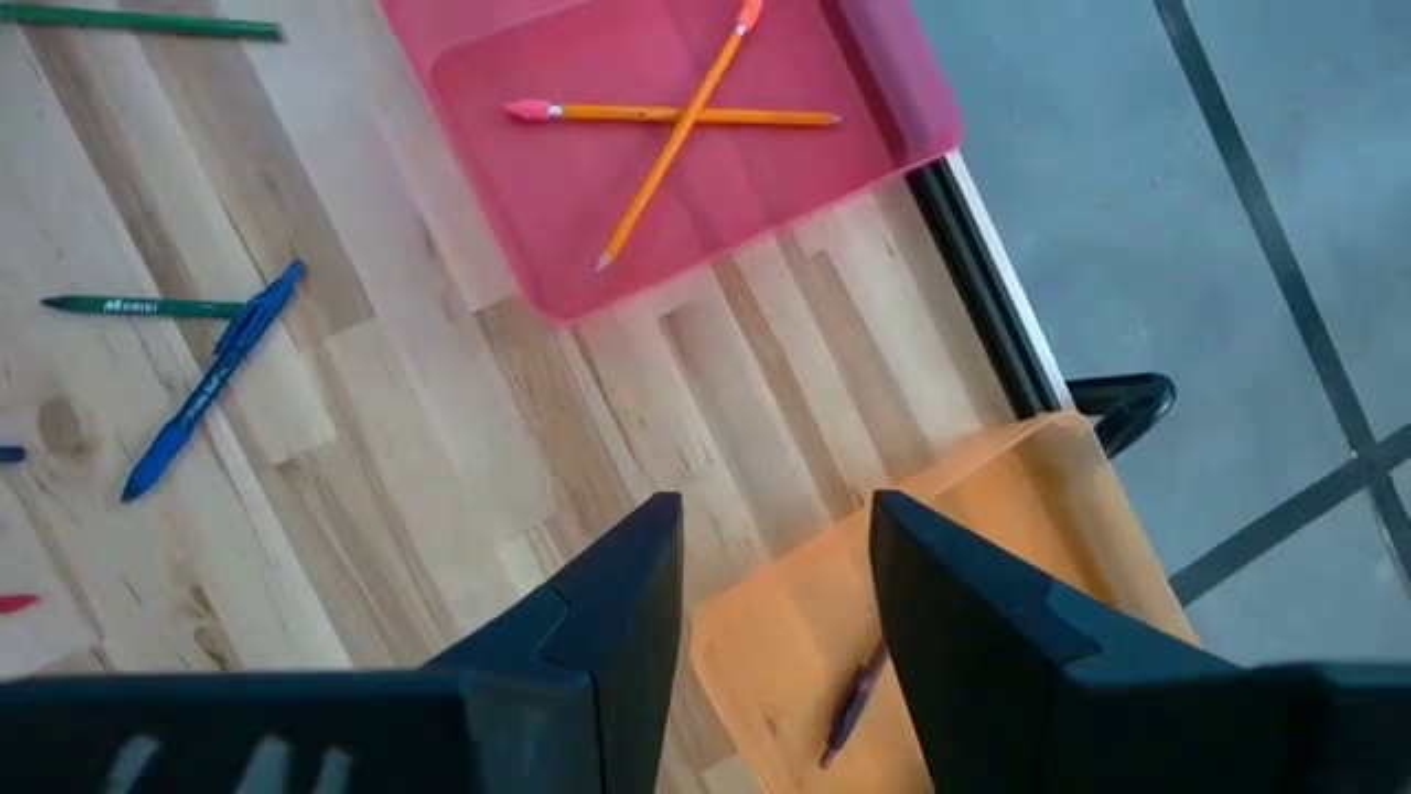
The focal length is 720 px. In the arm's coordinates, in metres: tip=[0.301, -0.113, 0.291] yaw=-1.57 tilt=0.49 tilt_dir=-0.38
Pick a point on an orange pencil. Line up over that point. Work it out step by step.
Orange pencil: at (614, 250)
Where the gripper would land: (633, 482)
Error right in the image ≈ -0.014 m
Error up in the image ≈ 0.128 m
Image right, in the arm's axes = (cos(yaw), sin(yaw)) = (cos(-1.57), sin(-1.57)) = (0.001, -1.000)
Image up, in the arm's axes = (-sin(yaw), cos(yaw)) = (1.000, 0.001)
Move = error right × image right + error up × image up = -0.014 × (0.001, -1.000) + 0.128 × (1.000, 0.001) = (0.128, 0.014) m
Target = tip + move = (0.301, -0.113) + (0.128, 0.014) = (0.429, -0.099) m
Distance to move = √(0.128² + 0.014²) = 0.129 m
Already lined up (within 0.02 m)? 0.129 ≥ 0.02, so no
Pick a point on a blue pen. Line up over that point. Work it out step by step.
Blue pen: at (248, 329)
Where the gripper would land: (633, 482)
Error right in the image ≈ -0.197 m
Error up in the image ≈ 0.077 m
Image right, in the arm's axes = (cos(yaw), sin(yaw)) = (cos(-1.57), sin(-1.57)) = (0.001, -1.000)
Image up, in the arm's axes = (-sin(yaw), cos(yaw)) = (1.000, 0.001)
Move = error right × image right + error up × image up = -0.197 × (0.001, -1.000) + 0.077 × (1.000, 0.001) = (0.077, 0.197) m
Target = tip + move = (0.301, -0.113) + (0.077, 0.197) = (0.378, 0.084) m
Distance to move = √(0.077² + 0.197²) = 0.212 m
Already lined up (within 0.02 m)? 0.212 ≥ 0.02, so no
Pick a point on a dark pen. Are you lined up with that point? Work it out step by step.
Dark pen: at (865, 680)
Where the gripper would land: (633, 482)
Error right in the image ≈ 0.138 m
Error up in the image ≈ -0.116 m
Image right, in the arm's axes = (cos(yaw), sin(yaw)) = (cos(-1.57), sin(-1.57)) = (0.001, -1.000)
Image up, in the arm's axes = (-sin(yaw), cos(yaw)) = (1.000, 0.001)
Move = error right × image right + error up × image up = 0.138 × (0.001, -1.000) + (-0.116) × (1.000, 0.001) = (-0.116, -0.138) m
Target = tip + move = (0.301, -0.113) + (-0.116, -0.138) = (0.185, -0.251) m
Distance to move = √((-0.116)² + (-0.138)²) = 0.180 m
Lined up (within 0.02 m)? 0.180 ≥ 0.02, so no
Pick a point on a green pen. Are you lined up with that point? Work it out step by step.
Green pen: at (84, 305)
Where the gripper would land: (633, 482)
Error right in the image ≈ -0.270 m
Error up in the image ≈ 0.086 m
Image right, in the arm's axes = (cos(yaw), sin(yaw)) = (cos(-1.57), sin(-1.57)) = (0.001, -1.000)
Image up, in the arm's axes = (-sin(yaw), cos(yaw)) = (1.000, 0.001)
Move = error right × image right + error up × image up = -0.270 × (0.001, -1.000) + 0.086 × (1.000, 0.001) = (0.086, 0.270) m
Target = tip + move = (0.301, -0.113) + (0.086, 0.270) = (0.387, 0.157) m
Distance to move = √(0.086² + 0.270²) = 0.283 m
Lined up (within 0.02 m)? 0.283 ≥ 0.02, so no
